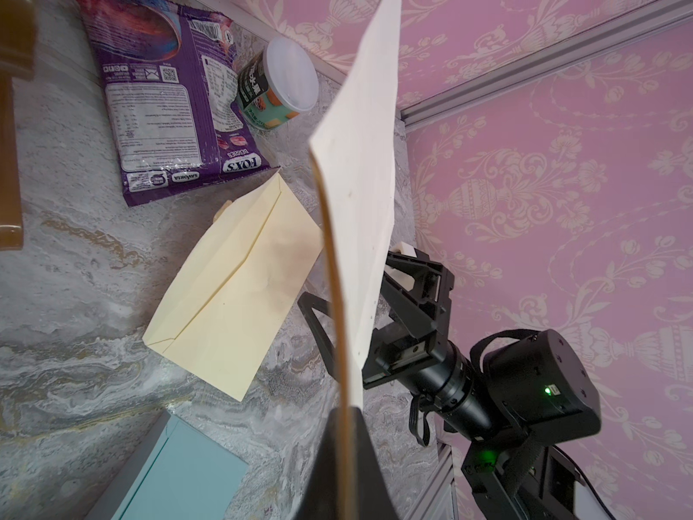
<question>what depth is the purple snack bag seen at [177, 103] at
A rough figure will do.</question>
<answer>24 centimeters.</answer>
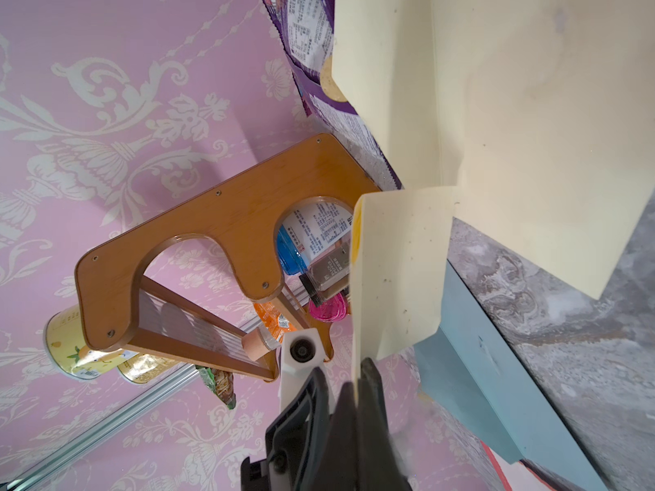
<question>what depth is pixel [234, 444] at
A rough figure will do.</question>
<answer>74 centimeters.</answer>
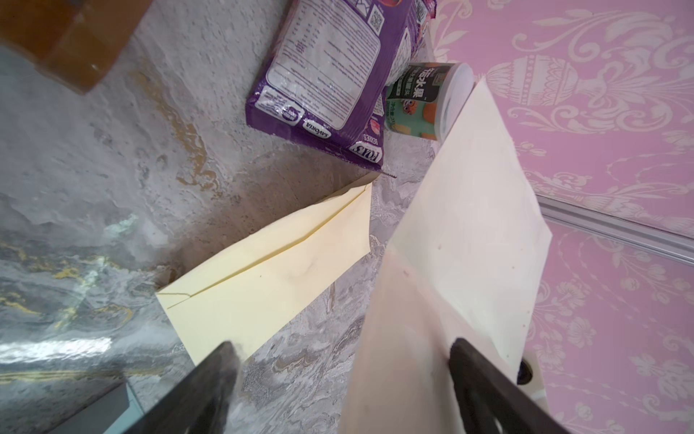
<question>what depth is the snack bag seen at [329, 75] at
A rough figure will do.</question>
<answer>16 centimeters.</answer>
